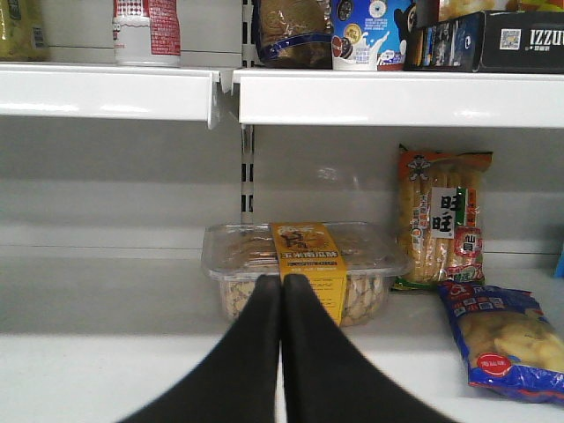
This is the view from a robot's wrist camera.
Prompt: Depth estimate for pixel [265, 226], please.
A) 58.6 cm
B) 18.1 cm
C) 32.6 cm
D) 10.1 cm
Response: A

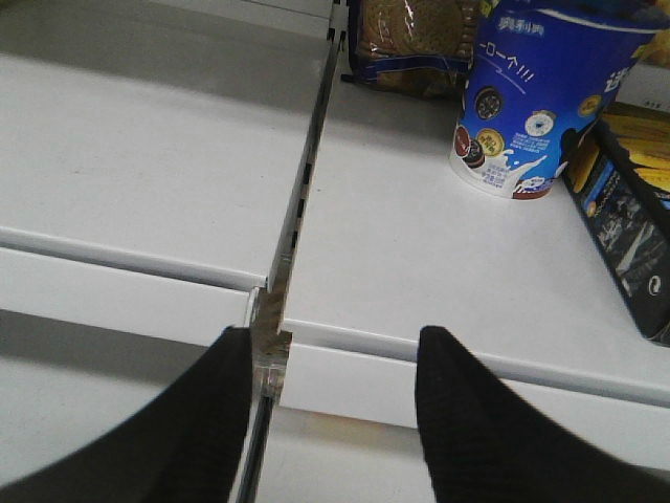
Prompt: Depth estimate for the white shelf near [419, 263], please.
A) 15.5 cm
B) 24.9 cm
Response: B

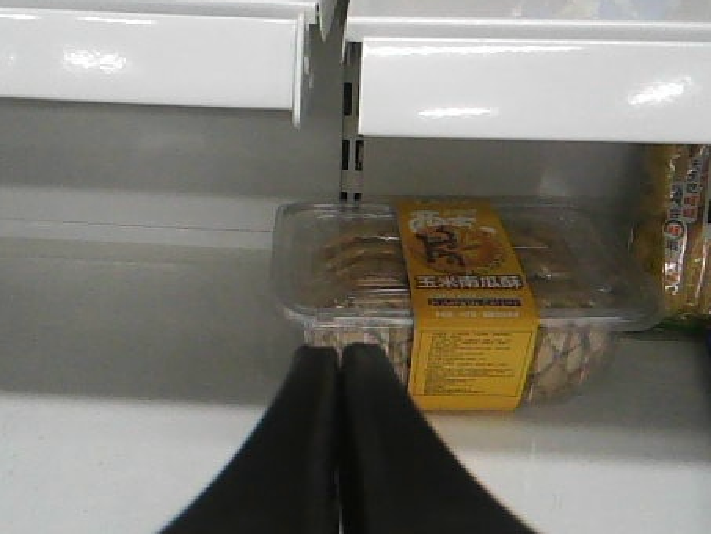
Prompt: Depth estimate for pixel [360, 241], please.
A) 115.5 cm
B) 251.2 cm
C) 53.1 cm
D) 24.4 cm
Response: C

